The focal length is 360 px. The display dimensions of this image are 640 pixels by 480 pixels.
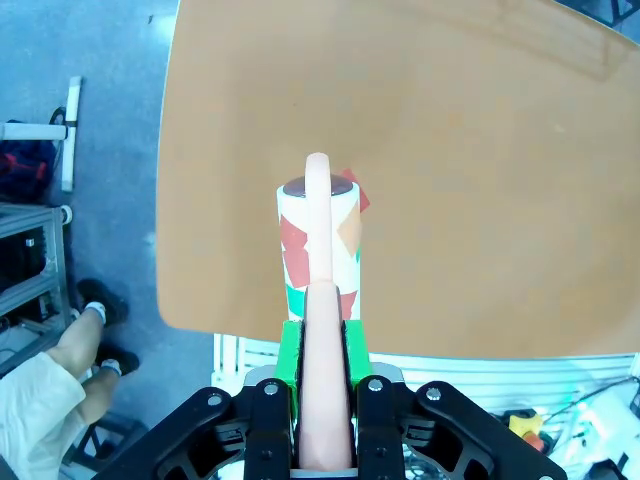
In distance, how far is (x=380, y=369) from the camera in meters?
0.123

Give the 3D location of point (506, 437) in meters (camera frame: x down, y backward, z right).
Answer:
(0.053, -0.080, 0.051)

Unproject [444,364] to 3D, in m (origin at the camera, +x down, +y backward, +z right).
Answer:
(0.222, -0.625, 0.233)

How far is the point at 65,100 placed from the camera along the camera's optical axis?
1291mm

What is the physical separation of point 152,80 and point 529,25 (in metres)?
1.365

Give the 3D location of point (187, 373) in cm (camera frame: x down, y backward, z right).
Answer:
(59.6, -154.3, -61.5)

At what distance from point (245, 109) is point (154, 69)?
3.703ft

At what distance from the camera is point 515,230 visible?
0.481 metres

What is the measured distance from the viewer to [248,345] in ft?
2.083

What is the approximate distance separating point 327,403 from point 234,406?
0.096ft

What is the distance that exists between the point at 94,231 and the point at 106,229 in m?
0.072

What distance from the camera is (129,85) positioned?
4.184ft

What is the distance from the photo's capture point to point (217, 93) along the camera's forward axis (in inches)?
17.81

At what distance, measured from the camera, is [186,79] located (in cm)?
44.8

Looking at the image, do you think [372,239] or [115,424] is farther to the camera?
[115,424]

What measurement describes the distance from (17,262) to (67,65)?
3.041 feet

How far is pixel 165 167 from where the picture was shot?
47.6 centimetres

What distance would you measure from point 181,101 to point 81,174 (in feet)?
4.132

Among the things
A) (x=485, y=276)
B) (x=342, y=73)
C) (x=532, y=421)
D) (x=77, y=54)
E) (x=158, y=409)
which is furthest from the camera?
(x=158, y=409)

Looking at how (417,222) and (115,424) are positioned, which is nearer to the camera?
(417,222)

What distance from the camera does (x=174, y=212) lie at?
0.490 meters

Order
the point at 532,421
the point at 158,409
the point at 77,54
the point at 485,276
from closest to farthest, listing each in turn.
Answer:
the point at 485,276, the point at 532,421, the point at 77,54, the point at 158,409
